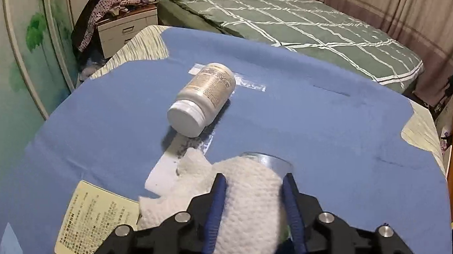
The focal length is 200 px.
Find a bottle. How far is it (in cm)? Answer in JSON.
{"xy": [203, 99], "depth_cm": 18.9}
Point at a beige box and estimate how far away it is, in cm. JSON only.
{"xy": [91, 224], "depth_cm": 9.9}
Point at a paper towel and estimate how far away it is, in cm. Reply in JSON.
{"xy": [246, 211], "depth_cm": 10.1}
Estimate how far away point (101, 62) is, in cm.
143.6
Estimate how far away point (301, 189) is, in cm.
18.2
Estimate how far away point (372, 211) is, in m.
0.17
